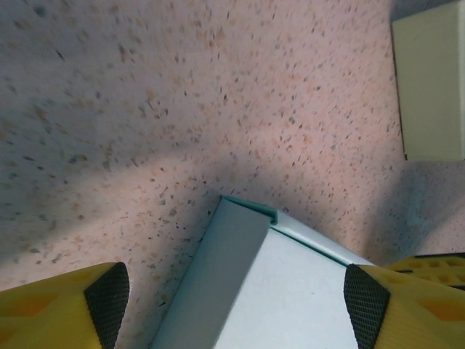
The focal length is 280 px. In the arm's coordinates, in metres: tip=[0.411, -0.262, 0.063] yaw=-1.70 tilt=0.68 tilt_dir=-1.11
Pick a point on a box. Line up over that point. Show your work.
Box: at (262, 285)
Going straight down, the gripper lands at: (179, 236)
Gap right in the image ≈ 0.016 m
Gap up in the image ≈ -0.010 m
Image right, in the arm's axes = (cos(yaw), sin(yaw)) = (cos(-1.70), sin(-1.70)) = (-0.129, -0.992)
Image up, in the arm's axes = (-sin(yaw), cos(yaw)) = (0.992, -0.129)
Move = gap right · image right + gap up · image up = 0.016 · (-0.129, -0.992) + (-0.010) · (0.992, -0.129) = (-0.012, -0.015) m
Target = tip + move = (0.411, -0.262) + (-0.012, -0.015) = (0.399, -0.277) m
Length of the move = √((-0.012)² + (-0.015)²) = 0.019 m
Lined up already (within 0.02 m)? 0.019 < 0.02, so yes
